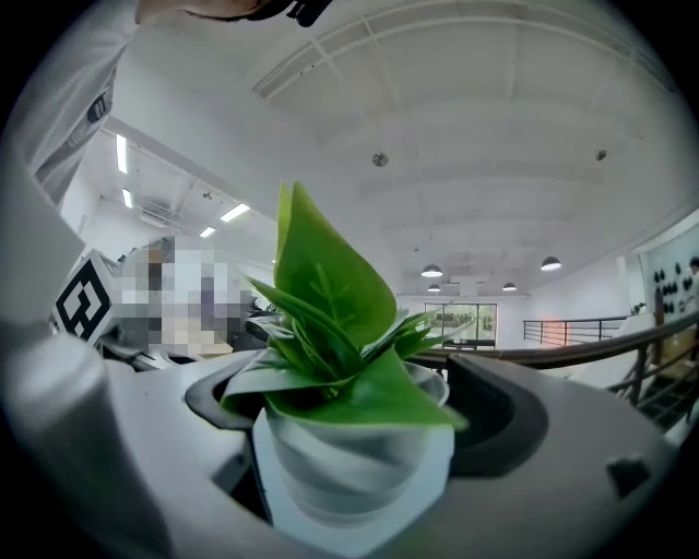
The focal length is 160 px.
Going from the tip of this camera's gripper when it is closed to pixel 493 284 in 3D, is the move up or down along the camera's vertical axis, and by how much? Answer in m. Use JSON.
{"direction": "down", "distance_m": 0.268}

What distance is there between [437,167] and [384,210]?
1.593 m

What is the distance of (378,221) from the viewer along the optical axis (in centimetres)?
423.3

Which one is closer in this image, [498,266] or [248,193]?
[248,193]

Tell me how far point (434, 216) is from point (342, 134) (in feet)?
9.246

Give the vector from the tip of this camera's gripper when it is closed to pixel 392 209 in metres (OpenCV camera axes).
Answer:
(0.897, -1.660, 3.615)

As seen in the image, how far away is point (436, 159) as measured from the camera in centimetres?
225.1

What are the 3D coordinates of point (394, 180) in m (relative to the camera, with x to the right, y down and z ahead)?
(0.758, -1.839, 2.863)

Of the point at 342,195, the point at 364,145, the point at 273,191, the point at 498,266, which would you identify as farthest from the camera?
the point at 498,266

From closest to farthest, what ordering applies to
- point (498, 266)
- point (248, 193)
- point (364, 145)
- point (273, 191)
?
point (248, 193)
point (273, 191)
point (364, 145)
point (498, 266)

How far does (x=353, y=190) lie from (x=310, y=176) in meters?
1.193

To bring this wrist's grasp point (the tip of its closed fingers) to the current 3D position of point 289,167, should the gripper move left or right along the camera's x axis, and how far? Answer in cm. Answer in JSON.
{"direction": "left", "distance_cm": 86.5}

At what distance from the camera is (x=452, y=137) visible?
1.773m

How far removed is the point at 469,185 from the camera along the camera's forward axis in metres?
2.596

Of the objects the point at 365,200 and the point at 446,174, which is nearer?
the point at 446,174

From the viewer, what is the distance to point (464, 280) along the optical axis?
5.610 metres

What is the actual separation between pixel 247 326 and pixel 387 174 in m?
3.129

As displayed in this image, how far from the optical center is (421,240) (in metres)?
4.706

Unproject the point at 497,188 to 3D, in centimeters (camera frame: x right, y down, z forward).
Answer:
(283.1, -175.5, 243.5)

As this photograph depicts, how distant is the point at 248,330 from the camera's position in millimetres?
866

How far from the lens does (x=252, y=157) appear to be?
1420 mm

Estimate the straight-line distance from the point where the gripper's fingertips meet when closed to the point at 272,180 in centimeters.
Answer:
225.7

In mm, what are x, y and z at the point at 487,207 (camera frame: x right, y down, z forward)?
(3016, -1560, 3001)

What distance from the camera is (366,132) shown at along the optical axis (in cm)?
193.2

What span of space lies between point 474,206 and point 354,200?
8.970ft

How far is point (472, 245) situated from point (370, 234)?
3.202 m
